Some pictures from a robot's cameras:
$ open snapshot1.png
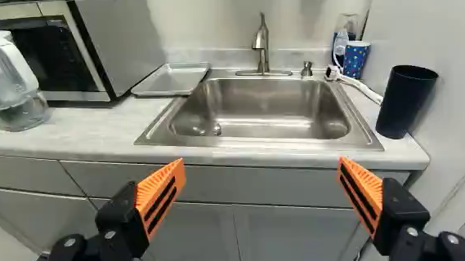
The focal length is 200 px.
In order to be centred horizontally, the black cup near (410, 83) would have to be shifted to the left.
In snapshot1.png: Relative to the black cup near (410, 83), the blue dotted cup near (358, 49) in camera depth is farther.
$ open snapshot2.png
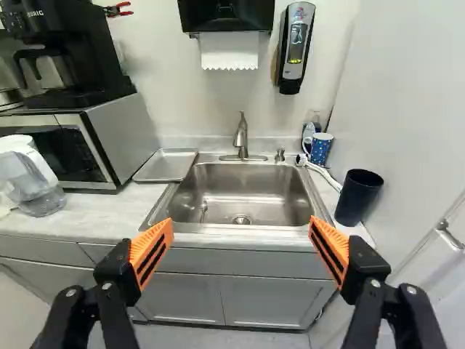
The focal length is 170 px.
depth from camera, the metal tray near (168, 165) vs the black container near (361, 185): farther
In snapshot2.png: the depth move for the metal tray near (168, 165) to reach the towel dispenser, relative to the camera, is closer
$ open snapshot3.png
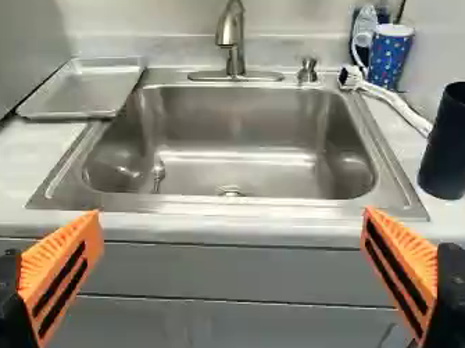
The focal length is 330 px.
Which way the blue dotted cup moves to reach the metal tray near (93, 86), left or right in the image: left.
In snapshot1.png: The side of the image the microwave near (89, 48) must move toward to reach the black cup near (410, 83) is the right.
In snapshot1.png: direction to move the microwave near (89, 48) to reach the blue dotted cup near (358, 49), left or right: right
